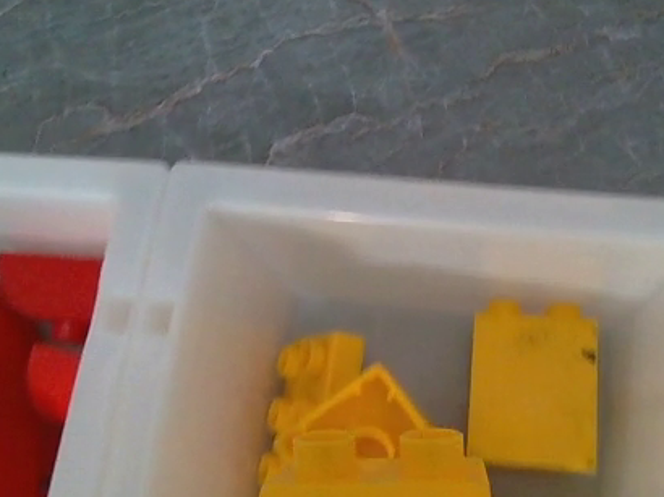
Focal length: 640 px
Tell me if the yellow lego at column 532, row 371 would slide into a 3 inches opening without touching the sides. Answer yes or no.
Answer:
yes
